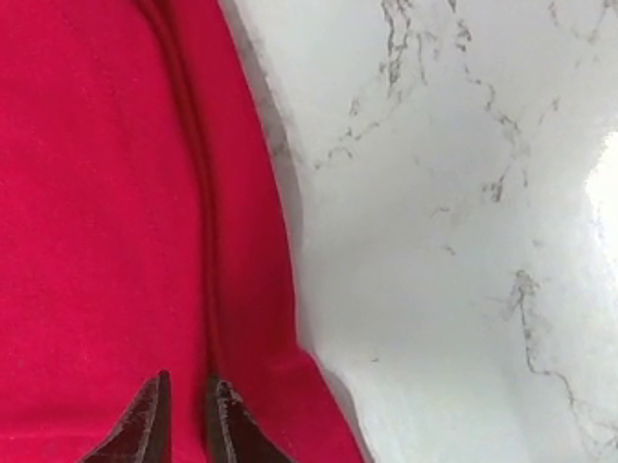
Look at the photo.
Input: Judging by depth only, is the spot at pixel 431,454 nearer to the viewer than the spot at pixel 602,155?
Output: No
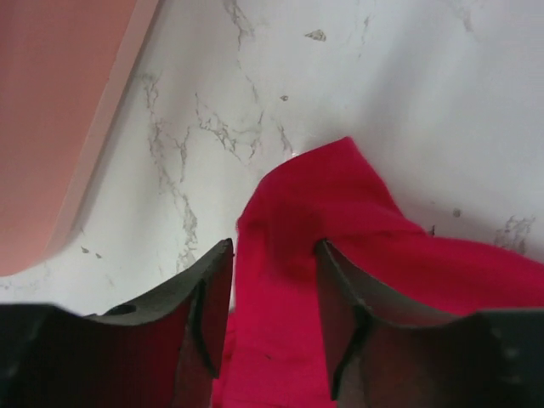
Input: Judging by depth only, is the spot at pixel 130,118 nearer to the viewer than the spot at pixel 344,35?
Output: No
